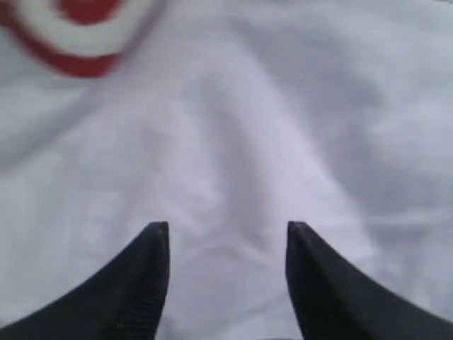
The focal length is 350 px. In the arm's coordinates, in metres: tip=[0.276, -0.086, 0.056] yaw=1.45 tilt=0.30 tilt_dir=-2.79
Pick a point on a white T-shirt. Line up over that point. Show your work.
White T-shirt: pixel (252, 116)
Going straight down, the gripper lands at: (246, 201)
Offset right in the image ≈ 0.002 m
Offset up in the image ≈ 0.047 m
Image right, in the arm's axes = (cos(yaw), sin(yaw)) = (cos(1.45), sin(1.45)) = (0.121, 0.993)
Image up, in the arm's axes = (-sin(yaw), cos(yaw)) = (-0.993, 0.121)
Move = offset right × image right + offset up × image up = 0.002 × (0.121, 0.993) + 0.047 × (-0.993, 0.121) = (-0.046, 0.008) m
Goal = tip + move = (0.276, -0.086) + (-0.046, 0.008) = (0.230, -0.078) m
Distance to move = √((-0.046)² + 0.008²) = 0.047 m
Already lined up (within 0.02 m)? 0.047 ≥ 0.02, so no
